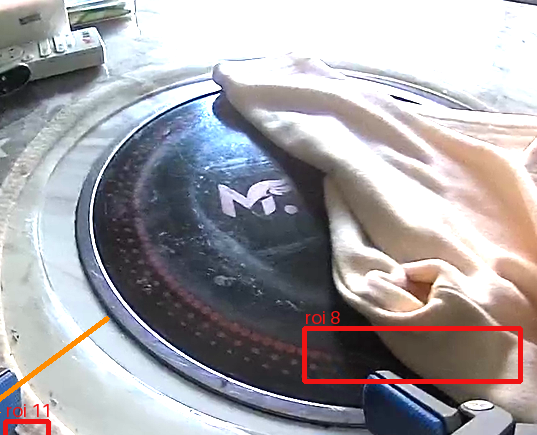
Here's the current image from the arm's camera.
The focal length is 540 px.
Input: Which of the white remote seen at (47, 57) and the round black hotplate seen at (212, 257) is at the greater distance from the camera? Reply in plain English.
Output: I'd go with the white remote.
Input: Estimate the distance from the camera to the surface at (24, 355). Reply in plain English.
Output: The camera is 16.9 cm from the surface at (24, 355).
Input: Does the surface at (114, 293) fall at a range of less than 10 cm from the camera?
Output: no
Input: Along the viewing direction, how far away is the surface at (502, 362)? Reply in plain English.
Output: Maybe 16.6 cm.
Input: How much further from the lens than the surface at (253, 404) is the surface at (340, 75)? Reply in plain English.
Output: Roughly 17.2 cm farther from the camera.
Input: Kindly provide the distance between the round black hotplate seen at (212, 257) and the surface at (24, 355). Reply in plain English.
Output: About 8.4 cm apart.
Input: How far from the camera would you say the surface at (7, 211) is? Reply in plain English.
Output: The camera is 22.6 cm from the surface at (7, 211).
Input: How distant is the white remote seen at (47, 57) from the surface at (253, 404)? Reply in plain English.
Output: The distance is about 26.6 cm.
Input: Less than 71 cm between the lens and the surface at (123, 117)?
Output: yes
